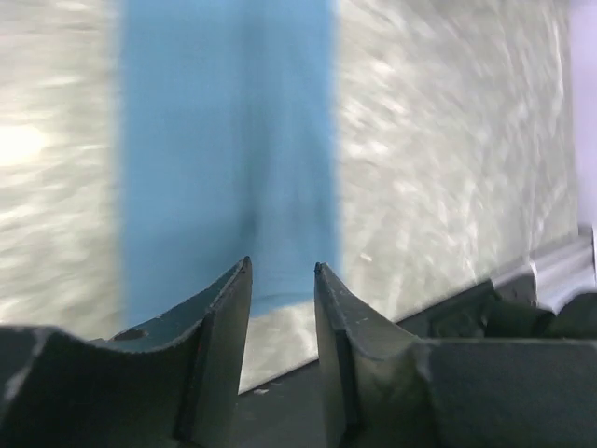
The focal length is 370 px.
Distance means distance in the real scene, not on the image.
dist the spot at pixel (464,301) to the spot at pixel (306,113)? 28.0 cm or so.
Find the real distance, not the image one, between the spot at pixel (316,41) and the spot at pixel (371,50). Straight line: 6.1 cm.
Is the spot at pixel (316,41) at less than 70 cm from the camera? Yes
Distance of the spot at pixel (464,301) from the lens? Roughly 41.6 cm from the viewpoint.
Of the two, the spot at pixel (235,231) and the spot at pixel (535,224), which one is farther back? My answer is the spot at pixel (535,224).
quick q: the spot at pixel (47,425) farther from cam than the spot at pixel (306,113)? No
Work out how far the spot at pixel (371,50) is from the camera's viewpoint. That's 33.7 cm.
